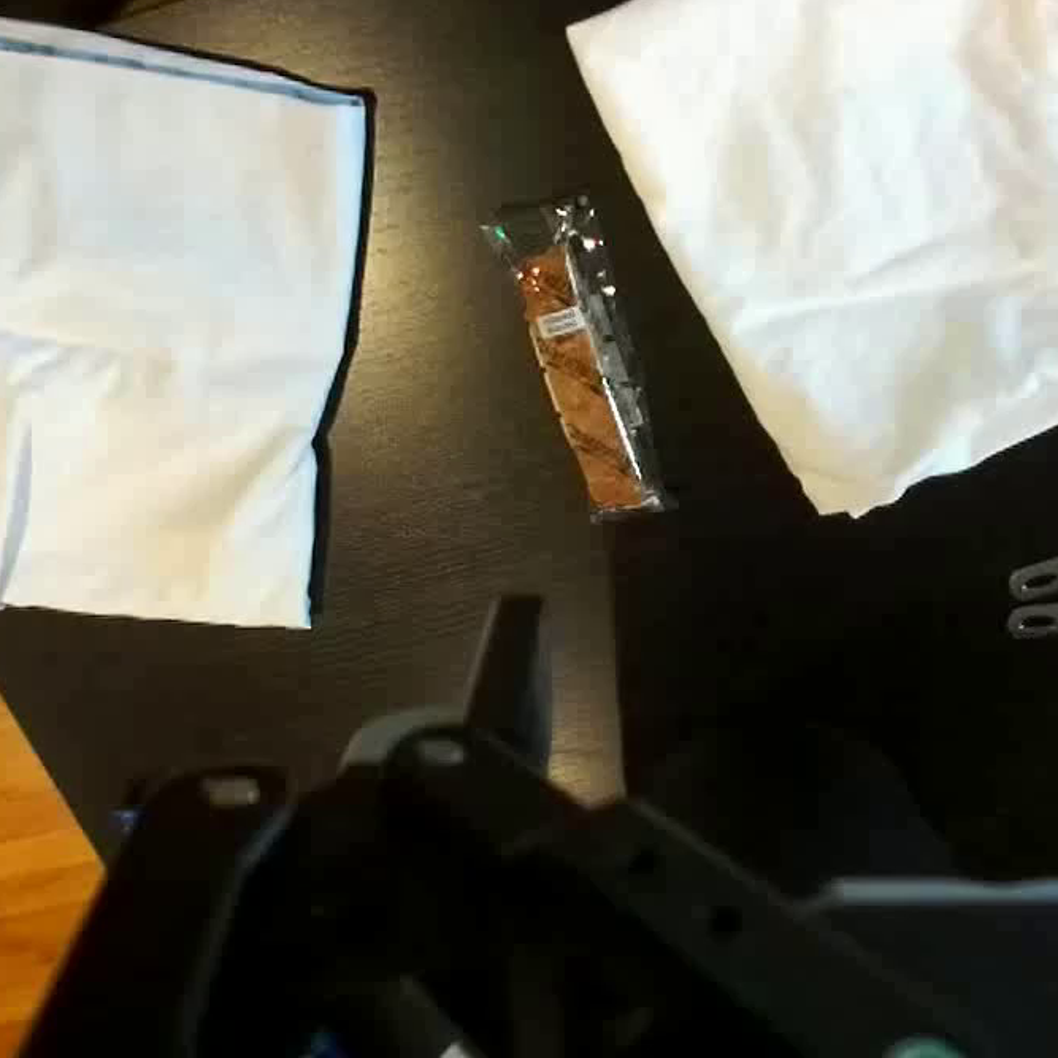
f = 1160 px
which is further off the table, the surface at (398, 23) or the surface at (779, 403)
surface at (779, 403)
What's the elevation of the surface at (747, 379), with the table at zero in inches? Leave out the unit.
0.6
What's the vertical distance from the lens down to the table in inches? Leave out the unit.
21.3
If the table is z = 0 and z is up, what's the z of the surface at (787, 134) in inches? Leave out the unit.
0.6
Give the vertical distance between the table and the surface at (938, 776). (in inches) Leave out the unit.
0.0
